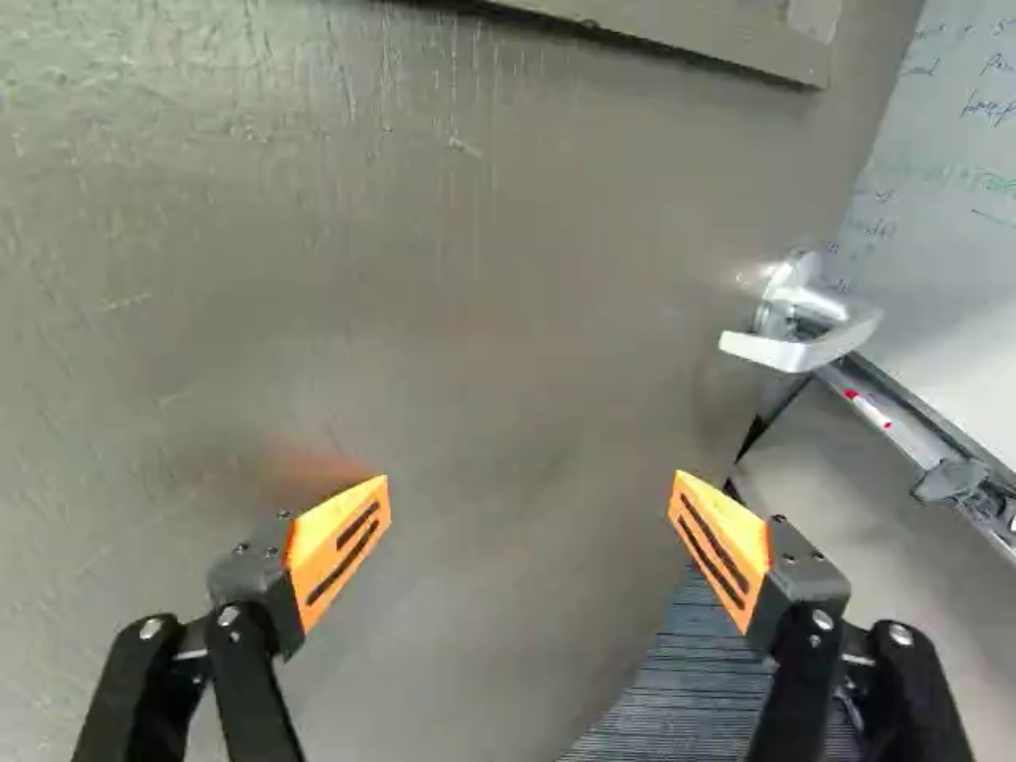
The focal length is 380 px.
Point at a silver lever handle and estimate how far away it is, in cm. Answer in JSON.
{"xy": [805, 308], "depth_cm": 31.8}
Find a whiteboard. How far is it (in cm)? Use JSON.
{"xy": [923, 246], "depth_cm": 73.1}
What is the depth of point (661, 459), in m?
0.37
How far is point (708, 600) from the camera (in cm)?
112.3
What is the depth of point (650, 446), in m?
0.34
